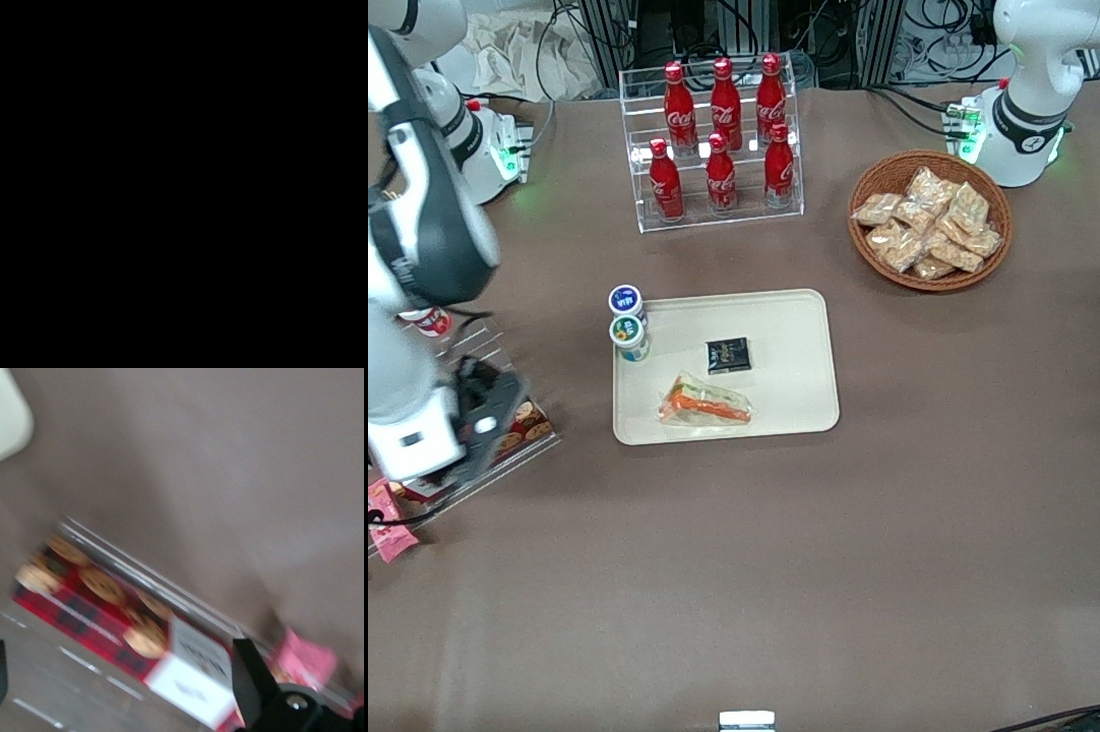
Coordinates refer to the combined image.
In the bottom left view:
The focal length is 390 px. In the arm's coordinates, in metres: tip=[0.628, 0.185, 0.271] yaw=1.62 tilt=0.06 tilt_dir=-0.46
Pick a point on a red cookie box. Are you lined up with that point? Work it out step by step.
Red cookie box: pixel (113, 615)
Spot straight below the gripper: (146, 513)
Gap right in the picture ≈ -0.026 m
Gap up in the picture ≈ -0.068 m
Picture right, in the arm's axes = (cos(yaw), sin(yaw)) = (cos(1.62), sin(1.62)) = (-0.049, 0.999)
Picture up, in the arm's axes = (-sin(yaw), cos(yaw)) = (-0.999, -0.049)
Move = gap right × picture right + gap up × picture up = -0.026 × (-0.049, 0.999) + (-0.068) × (-0.999, -0.049) = (0.069, -0.023) m
Goal = tip + move = (0.628, 0.185) + (0.069, -0.023) = (0.697, 0.162) m
Distance to move = √(0.069² + (-0.023)²) = 0.073 m
Lined up (within 0.02 m)? 0.073 ≥ 0.02, so no
